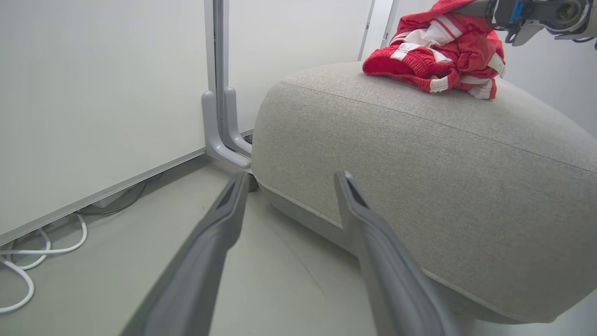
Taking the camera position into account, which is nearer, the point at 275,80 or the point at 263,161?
the point at 263,161

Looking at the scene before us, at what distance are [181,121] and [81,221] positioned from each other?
0.308 m

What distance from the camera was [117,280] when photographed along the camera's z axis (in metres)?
0.393

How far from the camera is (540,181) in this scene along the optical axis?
9.46 inches

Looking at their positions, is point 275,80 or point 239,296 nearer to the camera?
point 239,296

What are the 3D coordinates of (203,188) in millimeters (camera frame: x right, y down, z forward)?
(-265, 78, 630)

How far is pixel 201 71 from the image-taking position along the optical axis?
565 millimetres

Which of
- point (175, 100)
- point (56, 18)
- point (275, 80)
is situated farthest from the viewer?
point (275, 80)

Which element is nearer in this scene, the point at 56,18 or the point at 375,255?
the point at 375,255

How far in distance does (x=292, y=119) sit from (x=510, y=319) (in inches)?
17.53

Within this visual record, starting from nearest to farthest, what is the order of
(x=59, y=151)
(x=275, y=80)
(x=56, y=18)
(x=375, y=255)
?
(x=375, y=255), (x=56, y=18), (x=59, y=151), (x=275, y=80)

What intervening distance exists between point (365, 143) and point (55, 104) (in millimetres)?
499

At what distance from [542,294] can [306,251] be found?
0.372m

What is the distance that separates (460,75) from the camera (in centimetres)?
33.5

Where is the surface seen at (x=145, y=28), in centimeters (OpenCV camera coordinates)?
(-29.5, -25.4, 42.6)

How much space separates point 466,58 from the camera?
317mm

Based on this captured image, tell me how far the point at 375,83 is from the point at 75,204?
605 millimetres

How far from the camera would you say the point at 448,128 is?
0.286 metres

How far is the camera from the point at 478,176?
26.6cm

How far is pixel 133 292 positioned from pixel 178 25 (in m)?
0.528

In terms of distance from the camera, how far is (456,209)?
286mm

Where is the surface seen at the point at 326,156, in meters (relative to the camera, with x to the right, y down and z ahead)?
(0.045, -0.007, 0.370)

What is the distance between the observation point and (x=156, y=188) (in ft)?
1.980
